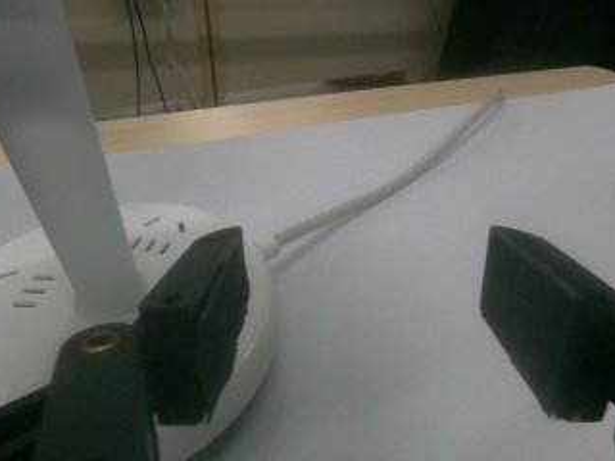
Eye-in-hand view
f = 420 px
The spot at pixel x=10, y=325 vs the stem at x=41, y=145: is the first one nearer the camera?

no

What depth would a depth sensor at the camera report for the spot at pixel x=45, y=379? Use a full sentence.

Relative to the camera, the spot at pixel x=45, y=379 sits at a depth of 5.0 inches.

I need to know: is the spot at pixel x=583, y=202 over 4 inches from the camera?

yes

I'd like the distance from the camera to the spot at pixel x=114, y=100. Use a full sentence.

In camera coordinates, the spot at pixel x=114, y=100 has a depth of 50.3 inches.

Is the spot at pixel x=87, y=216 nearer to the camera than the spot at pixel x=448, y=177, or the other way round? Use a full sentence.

Of the spot at pixel x=87, y=216 and the spot at pixel x=448, y=177, the one nearer the lens is the spot at pixel x=87, y=216.

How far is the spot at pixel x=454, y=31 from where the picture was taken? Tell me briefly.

The depth of the spot at pixel x=454, y=31 is 56.9 inches.

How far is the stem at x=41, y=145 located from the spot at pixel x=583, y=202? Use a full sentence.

Taking depth into account, the stem at x=41, y=145 and the spot at pixel x=583, y=202 are 11.5 inches apart.

